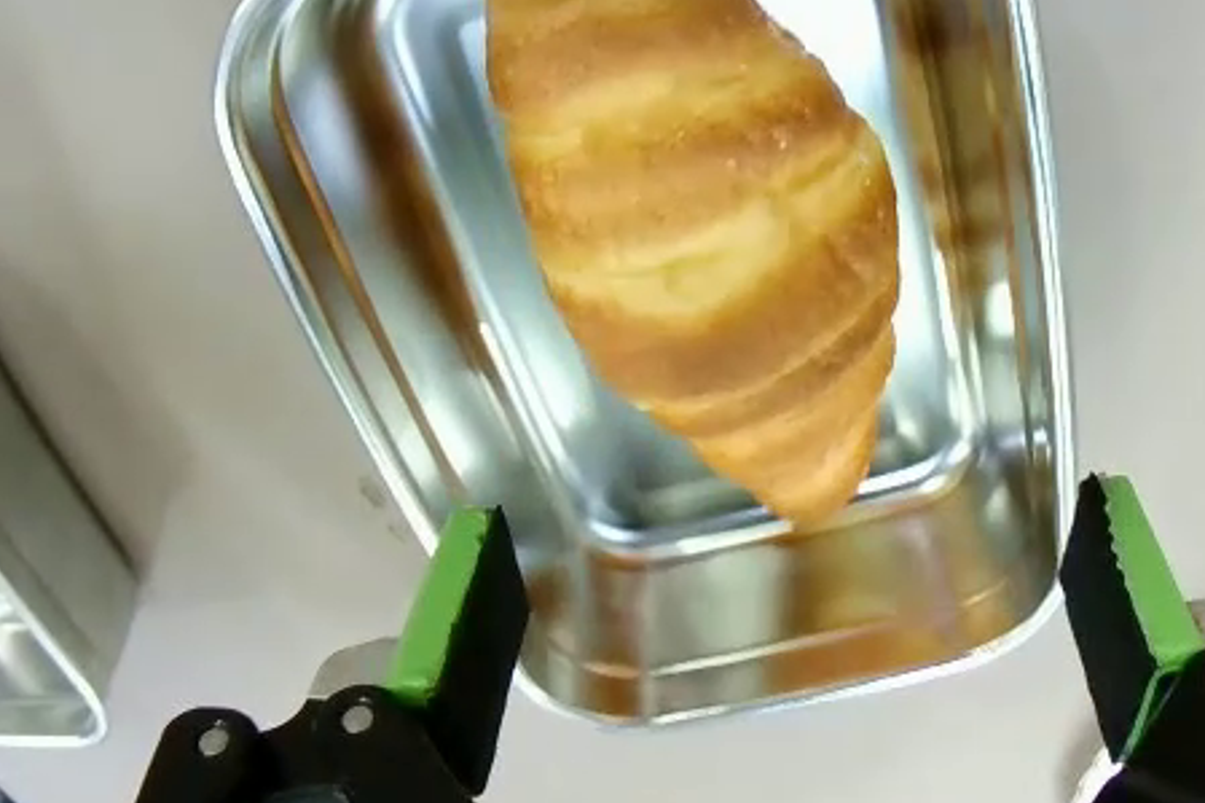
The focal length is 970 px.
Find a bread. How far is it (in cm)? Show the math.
Location: (709, 208)
Endpoints: (538, 253), (884, 158)
Size in the image = √((884 − 538)² + (253 − 158)²) = 359 px
Real size ≈ 6.4 cm
Depth = focal length × real size ÷ size in the image = 970 × 6.4 ÷ 359 = 17.3 cm
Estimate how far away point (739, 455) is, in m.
0.194
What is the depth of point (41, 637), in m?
0.203
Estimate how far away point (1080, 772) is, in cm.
32.5
